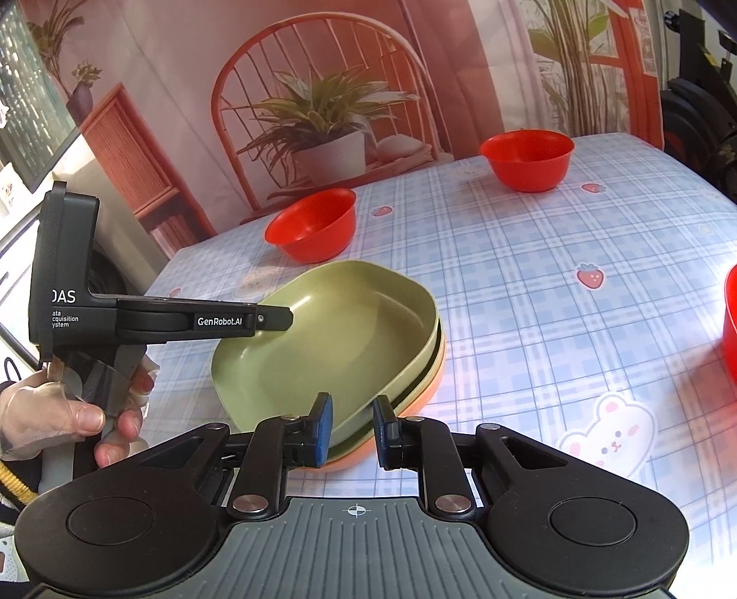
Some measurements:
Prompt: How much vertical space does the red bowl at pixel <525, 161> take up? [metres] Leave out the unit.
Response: 0.052

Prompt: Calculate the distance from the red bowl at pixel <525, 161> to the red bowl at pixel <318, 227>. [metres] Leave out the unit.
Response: 0.290

